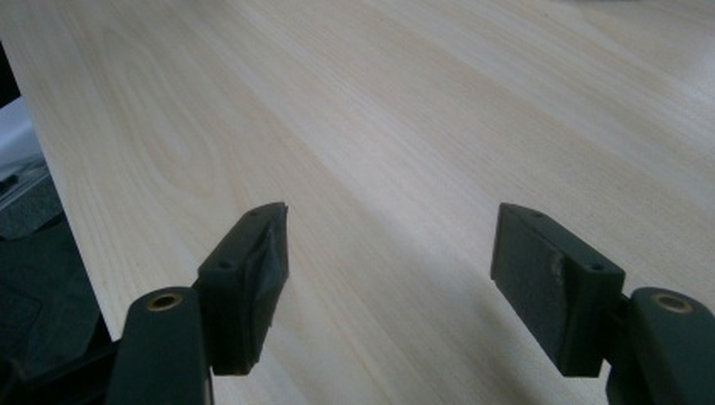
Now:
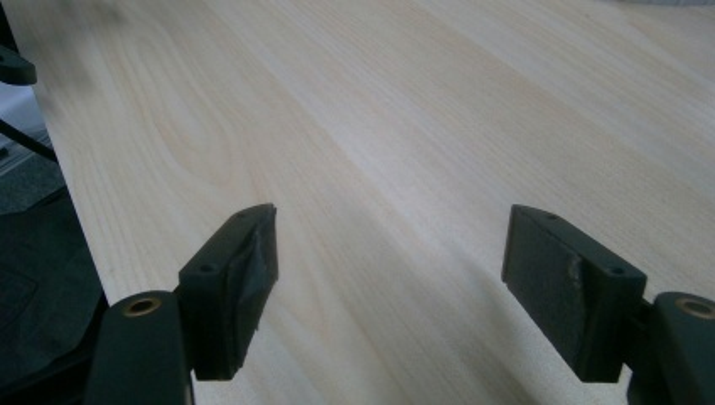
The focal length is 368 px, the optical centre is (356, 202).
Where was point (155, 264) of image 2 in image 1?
[145, 274]
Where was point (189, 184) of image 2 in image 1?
[175, 198]
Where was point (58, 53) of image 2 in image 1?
[52, 81]
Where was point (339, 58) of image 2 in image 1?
[313, 70]
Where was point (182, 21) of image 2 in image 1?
[167, 44]
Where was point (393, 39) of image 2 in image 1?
[364, 49]
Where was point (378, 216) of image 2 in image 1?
[351, 218]
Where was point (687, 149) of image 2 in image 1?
[641, 137]
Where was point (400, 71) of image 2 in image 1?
[370, 79]
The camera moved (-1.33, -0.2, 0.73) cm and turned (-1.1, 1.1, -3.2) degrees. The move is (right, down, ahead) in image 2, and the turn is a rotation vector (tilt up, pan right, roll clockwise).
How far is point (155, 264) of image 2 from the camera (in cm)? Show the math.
Match in image 1: (145, 274)
Lens distortion: small
Without the rotation = (145, 274) rotated by (1.1, -1.1, 3.2) degrees = (133, 255)
Disparity in x = 133 - 155 = -22 px
Pixels from centre = 133 - 356 = -223 px
Depth = (focal length * move right - pixels from centre * move ahead) / disparity = (368 * (-1.33) - (-223) * 0.73) / (-22) = (-489.44 - (-162.79)) / (-22) = -326.65 / (-22) = 14.8 cm
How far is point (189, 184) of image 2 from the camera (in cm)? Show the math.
Match in image 1: (175, 198)
Lens distortion: small
Without the rotation = (175, 198) rotated by (1.1, -1.1, 3.2) degrees = (167, 180)
Disparity in x = 167 - 189 = -22 px
Pixels from centre = 167 - 356 = -189 px
Depth = (focal length * move right - pixels from centre * move ahead) / disparity = (368 * (-1.33) - (-189) * 0.73) / (-22) = (-489.44 - (-137.97)) / (-22) = -351.47 / (-22) = 16.0 cm
